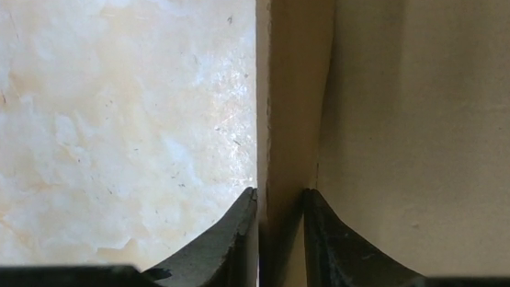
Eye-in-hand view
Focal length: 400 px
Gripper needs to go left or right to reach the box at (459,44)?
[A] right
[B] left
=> [A]
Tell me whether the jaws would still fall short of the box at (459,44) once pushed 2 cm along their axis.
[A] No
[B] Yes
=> [B]
